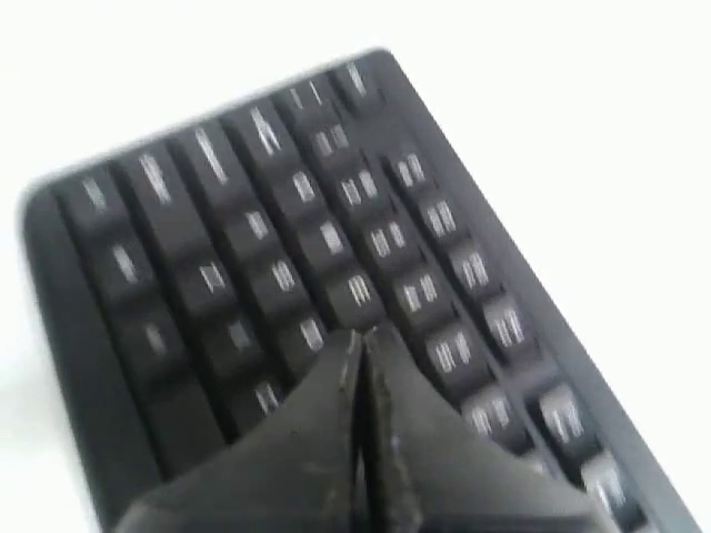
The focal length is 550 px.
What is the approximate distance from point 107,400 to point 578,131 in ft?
0.627

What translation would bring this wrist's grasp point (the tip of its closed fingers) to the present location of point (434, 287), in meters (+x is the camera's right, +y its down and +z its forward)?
(0.023, -0.021, 0.049)

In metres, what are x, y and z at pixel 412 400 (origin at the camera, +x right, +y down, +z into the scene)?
(0.009, 0.024, 0.084)

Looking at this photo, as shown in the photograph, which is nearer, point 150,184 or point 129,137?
point 150,184

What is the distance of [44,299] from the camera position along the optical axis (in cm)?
16.7

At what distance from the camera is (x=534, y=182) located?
0.207 metres

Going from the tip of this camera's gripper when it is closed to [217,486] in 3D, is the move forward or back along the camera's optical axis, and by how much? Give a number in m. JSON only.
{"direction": "back", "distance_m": 0.063}

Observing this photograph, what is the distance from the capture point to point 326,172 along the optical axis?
18.2 cm

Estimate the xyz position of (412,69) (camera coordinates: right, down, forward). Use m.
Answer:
(0.023, -0.071, 0.221)

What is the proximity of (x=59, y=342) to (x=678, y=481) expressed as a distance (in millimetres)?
193

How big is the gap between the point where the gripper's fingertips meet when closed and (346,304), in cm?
4.8

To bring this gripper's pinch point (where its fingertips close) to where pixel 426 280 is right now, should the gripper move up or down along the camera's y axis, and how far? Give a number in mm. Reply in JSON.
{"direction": "up", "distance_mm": 23}

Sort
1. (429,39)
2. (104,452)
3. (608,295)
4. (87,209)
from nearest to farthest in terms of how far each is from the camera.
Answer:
(104,452) → (87,209) → (608,295) → (429,39)

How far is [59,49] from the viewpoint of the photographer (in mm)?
214

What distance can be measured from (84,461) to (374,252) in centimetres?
10.1

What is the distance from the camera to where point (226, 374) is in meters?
0.157

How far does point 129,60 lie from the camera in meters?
0.214

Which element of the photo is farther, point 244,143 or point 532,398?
point 244,143

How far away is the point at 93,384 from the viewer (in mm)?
157

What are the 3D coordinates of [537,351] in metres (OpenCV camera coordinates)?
(0.055, 0.032, 0.166)

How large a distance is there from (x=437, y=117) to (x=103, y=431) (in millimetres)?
156

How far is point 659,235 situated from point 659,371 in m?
0.050

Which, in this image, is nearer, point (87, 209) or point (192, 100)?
point (87, 209)

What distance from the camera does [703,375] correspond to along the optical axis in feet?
0.612

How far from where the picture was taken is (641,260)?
200 mm

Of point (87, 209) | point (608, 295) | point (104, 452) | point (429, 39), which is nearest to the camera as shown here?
point (104, 452)

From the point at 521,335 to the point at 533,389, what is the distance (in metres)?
0.016
